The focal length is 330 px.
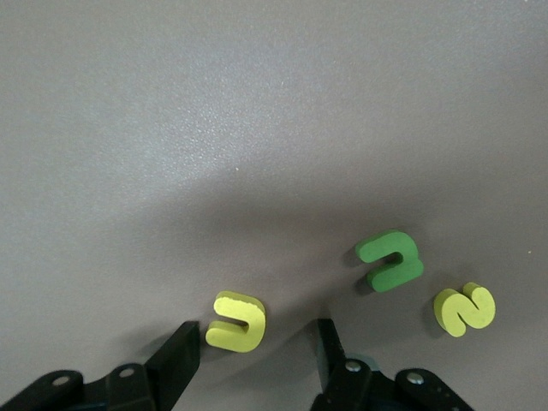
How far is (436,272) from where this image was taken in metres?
0.151

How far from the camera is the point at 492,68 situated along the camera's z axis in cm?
14.2

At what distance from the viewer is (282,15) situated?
136 millimetres

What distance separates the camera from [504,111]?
14.5 cm

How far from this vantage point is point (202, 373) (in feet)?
0.496

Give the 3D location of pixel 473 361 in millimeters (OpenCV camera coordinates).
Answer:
(94, 73, 157)

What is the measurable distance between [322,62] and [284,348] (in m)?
0.128

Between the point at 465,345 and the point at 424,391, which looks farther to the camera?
the point at 465,345

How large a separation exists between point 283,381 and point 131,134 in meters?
0.129

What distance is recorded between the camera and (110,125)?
5.44 inches

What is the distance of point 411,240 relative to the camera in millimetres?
143

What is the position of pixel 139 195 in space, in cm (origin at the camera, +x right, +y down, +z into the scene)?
(-5.9, -0.6, 14.2)

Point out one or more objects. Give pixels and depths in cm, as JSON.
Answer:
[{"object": "yellow arch letter", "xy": [255, 327], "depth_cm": 14.3}, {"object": "dark green arch letter", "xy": [409, 251], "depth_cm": 14.3}]

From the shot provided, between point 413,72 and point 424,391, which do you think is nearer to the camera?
point 424,391

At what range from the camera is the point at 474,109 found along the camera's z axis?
0.144 metres

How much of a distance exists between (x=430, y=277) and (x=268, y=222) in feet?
0.258

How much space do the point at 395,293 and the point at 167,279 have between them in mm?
103

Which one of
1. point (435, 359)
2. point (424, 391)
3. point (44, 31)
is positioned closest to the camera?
point (424, 391)
